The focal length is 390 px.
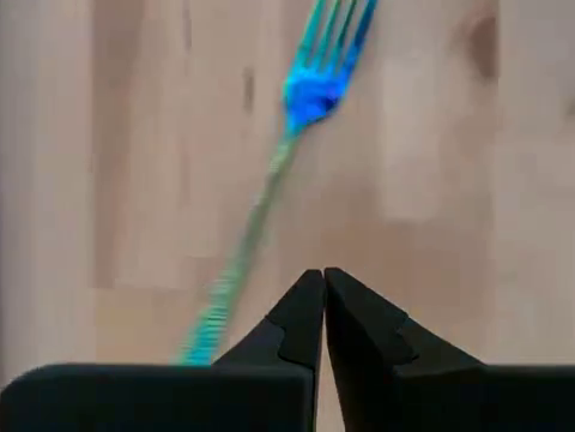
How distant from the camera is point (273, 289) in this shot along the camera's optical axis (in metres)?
0.17

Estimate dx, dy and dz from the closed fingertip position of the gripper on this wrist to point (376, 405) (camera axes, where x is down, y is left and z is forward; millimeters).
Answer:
(11, -4, -46)

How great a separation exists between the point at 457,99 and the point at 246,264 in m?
0.11

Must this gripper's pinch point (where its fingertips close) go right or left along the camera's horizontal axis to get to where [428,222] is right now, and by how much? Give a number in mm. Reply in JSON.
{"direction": "right", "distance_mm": 46}

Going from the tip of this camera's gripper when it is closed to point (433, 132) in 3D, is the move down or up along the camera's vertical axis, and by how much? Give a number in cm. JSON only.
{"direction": "up", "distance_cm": 5.4}

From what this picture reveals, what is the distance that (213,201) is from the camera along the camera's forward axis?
6.73 inches

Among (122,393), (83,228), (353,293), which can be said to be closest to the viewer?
(122,393)

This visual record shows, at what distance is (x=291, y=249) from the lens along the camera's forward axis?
0.544 ft

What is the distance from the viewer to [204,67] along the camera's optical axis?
17.1 centimetres

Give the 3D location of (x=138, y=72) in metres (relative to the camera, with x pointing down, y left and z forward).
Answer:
(-0.065, 0.067, 0.175)

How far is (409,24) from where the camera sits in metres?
0.16

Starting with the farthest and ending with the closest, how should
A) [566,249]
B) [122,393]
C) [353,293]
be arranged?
[566,249] > [353,293] > [122,393]

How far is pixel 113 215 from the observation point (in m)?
0.18

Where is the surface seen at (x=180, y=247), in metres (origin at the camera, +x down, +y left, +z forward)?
(0.014, 0.048, 0.174)

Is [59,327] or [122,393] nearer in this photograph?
[122,393]

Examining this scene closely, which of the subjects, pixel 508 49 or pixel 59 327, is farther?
pixel 59 327

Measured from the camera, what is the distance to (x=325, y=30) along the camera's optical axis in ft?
0.53

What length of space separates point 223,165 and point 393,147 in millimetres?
72

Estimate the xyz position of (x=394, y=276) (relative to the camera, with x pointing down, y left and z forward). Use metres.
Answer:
(0.025, -0.044, 0.159)

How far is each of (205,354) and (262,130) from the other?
102 mm

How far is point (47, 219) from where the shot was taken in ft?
0.60

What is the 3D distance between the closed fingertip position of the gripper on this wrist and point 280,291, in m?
0.06

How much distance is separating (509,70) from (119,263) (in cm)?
18.5

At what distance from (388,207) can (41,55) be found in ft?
0.57

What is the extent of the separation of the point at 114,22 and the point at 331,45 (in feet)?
0.33

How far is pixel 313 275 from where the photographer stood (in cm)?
10.0

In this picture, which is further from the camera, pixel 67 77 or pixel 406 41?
pixel 67 77
